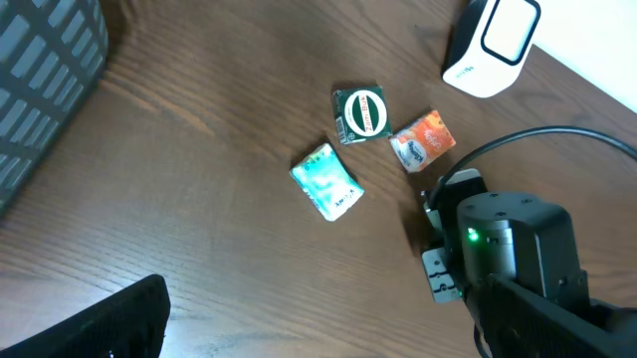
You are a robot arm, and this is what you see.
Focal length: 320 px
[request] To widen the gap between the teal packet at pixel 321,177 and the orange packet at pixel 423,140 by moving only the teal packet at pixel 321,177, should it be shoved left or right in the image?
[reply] left
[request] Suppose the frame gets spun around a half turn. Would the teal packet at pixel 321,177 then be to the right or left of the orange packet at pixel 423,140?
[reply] right
